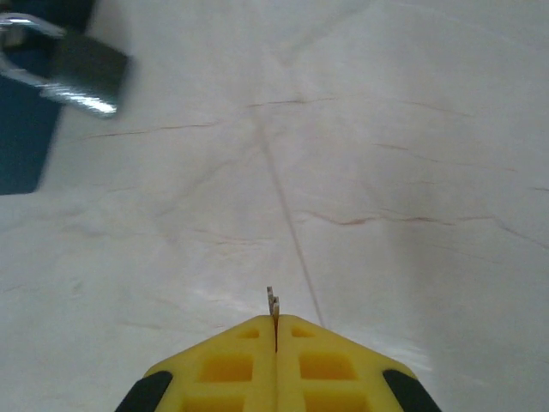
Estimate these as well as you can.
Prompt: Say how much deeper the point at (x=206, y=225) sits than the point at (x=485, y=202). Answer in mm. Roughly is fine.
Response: Just about 38 mm.

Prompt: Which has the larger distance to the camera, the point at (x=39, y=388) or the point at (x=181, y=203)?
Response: The point at (x=39, y=388) sits farther back.

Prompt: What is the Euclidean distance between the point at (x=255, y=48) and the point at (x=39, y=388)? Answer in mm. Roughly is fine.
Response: Around 236 mm, point to point.

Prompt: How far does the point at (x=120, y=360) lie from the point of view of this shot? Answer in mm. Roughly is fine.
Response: Close to 185 mm.

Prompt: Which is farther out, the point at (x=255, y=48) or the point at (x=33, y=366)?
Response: The farther one is the point at (x=33, y=366).

